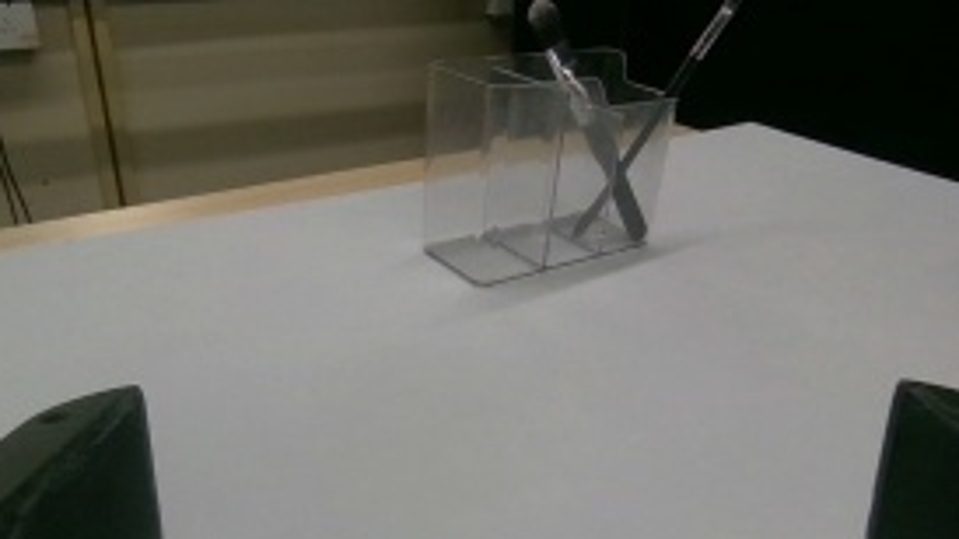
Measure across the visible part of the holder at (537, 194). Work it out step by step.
True span ~ 12.8 cm
Edges: (428, 168), (659, 168)
Span in pixels = 659 - 428 = 231 px
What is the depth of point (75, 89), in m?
1.330
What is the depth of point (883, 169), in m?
0.595
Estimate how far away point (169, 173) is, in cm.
149.6
